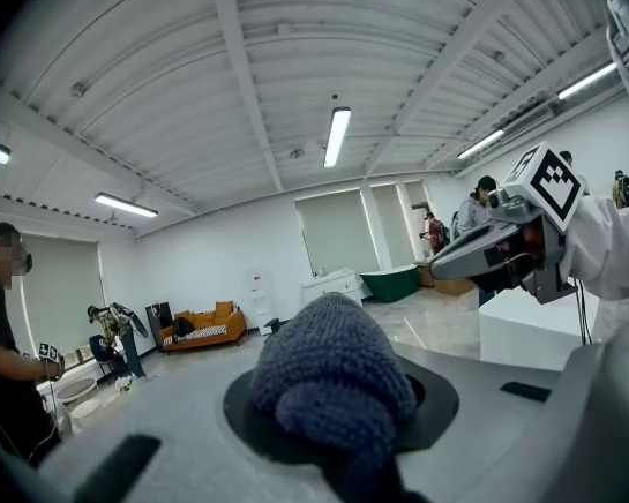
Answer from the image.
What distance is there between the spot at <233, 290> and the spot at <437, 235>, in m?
4.54
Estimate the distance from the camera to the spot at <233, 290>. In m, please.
3.42
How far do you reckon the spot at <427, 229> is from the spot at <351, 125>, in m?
3.08
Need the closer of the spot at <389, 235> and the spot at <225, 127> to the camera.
spot at <225, 127>
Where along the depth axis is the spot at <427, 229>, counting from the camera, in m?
3.74
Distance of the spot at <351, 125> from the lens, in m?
2.09
